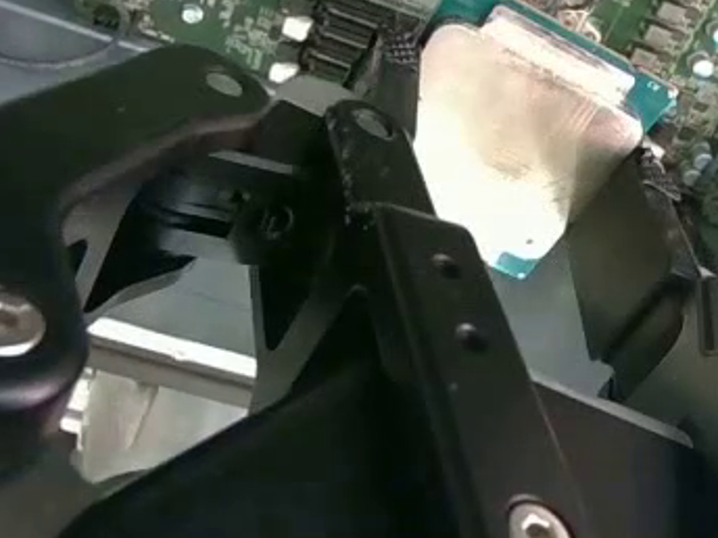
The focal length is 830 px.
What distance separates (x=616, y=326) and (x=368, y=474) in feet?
0.220

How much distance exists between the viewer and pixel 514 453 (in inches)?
2.69

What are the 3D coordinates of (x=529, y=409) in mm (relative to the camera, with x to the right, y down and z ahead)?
(15, 12, 73)

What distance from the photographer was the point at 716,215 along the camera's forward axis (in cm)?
35.3

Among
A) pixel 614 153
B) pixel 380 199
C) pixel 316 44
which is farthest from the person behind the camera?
pixel 316 44

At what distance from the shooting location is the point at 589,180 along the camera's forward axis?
0.478 ft

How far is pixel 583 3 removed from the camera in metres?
0.293

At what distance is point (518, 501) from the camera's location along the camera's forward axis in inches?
2.55

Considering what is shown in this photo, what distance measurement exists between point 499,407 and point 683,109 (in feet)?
0.935

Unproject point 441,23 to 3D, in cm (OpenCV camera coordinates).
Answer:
(1.4, -4.2, 13.8)

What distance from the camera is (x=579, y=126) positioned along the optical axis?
14.0cm

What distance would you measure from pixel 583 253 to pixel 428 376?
0.262 feet

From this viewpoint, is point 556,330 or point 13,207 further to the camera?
point 556,330

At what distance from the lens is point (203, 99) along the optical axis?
99 mm

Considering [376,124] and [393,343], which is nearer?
[393,343]

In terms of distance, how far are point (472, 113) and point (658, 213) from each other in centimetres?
3.6

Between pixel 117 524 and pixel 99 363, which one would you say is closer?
pixel 117 524

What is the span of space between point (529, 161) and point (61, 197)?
0.089 meters

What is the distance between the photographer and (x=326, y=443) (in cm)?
7.2

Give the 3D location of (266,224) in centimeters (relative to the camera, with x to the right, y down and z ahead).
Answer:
(-1.2, -0.6, 10.9)

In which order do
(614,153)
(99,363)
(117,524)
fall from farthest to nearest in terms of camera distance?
(99,363), (614,153), (117,524)

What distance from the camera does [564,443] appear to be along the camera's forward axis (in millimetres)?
82

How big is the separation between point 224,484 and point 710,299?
77 mm
